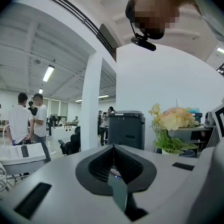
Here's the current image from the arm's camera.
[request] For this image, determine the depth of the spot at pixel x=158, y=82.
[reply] 142cm.
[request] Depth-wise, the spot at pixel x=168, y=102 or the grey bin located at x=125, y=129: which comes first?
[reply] The grey bin located at x=125, y=129.
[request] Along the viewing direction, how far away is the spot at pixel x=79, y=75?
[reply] 225cm.
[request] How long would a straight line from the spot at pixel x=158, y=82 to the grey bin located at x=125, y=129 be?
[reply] 150cm.
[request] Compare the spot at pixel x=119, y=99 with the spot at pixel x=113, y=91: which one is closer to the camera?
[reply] The spot at pixel x=119, y=99.
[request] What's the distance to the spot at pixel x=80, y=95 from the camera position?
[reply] 472cm.
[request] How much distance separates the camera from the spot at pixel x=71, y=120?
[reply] 494cm.
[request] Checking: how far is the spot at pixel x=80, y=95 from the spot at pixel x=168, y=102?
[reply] 518cm.
